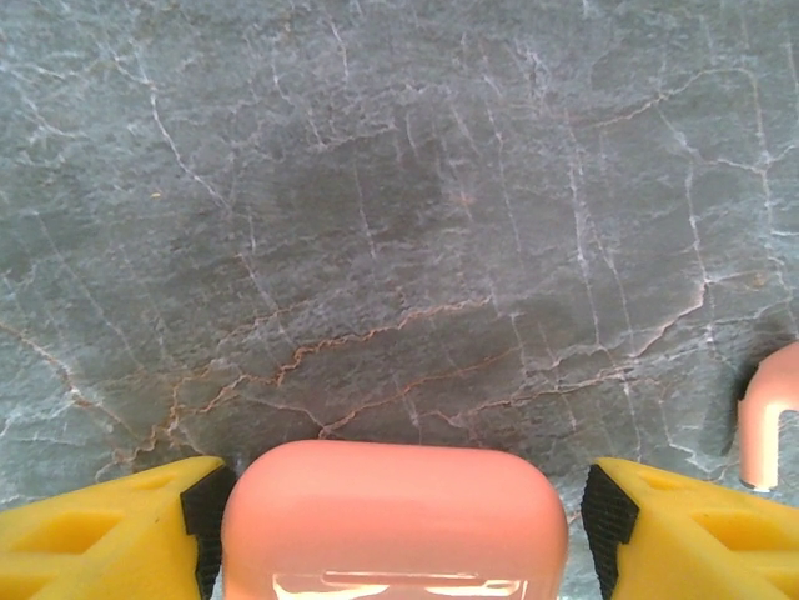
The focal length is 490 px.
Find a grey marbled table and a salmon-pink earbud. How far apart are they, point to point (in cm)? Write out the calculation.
Grey marbled table: at (375, 188), depth ≈ 8.2 cm
Salmon-pink earbud: at (767, 431), depth ≈ 9.3 cm
Offset across the image ≈ 8.7 cm
Depth offset = 9.3 - 8.2 = 1.1 cm
Distance = √(offset across the image² + depth offset²) = √(8.7² + 1.1²) = 8.8 cm
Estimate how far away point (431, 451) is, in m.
0.081
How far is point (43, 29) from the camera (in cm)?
7.3
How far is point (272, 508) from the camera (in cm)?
7.2
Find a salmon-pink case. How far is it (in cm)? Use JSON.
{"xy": [393, 494], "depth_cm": 7.3}
